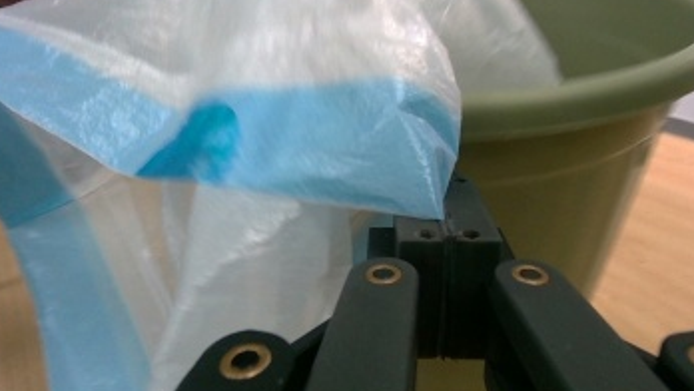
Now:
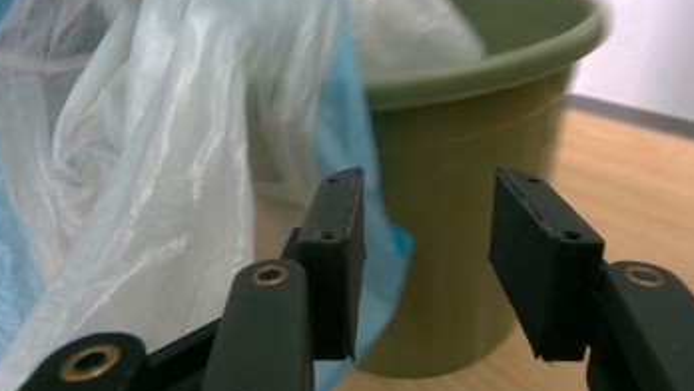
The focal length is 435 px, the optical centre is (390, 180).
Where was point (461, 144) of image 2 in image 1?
[562, 176]
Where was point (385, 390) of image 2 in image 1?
out of view
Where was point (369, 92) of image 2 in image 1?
[465, 113]
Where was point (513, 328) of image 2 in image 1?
hidden
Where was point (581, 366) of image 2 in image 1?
out of view
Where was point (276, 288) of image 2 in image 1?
on the gripper
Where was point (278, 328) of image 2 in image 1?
on the gripper
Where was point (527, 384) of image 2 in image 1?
out of view
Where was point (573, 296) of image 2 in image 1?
on the gripper
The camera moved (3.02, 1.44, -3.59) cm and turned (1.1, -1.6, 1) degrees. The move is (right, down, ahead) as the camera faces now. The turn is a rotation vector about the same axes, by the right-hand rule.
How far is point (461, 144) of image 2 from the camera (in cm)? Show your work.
Match in image 1: (562, 176)
Lens distortion: small
With the camera's turn undone = (562, 176) rotated by (-1.1, 1.6, -1) degrees = (576, 181)
Shift in x = 576 - 461 = 115 px
Pixels from centre = 576 - 390 = 186 px
Depth = (focal length × move right - pixels from centre × move ahead) / shift = (435 × 3.02 - 186 × (-3.59)) / 115 = (1313.7 - (-667.74)) / 115 = 1981.44 / 115 = 17.2 cm
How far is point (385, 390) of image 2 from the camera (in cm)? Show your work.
Match in image 1: out of view, so can't triangulate
Estimated depth ≈ 26.1 cm
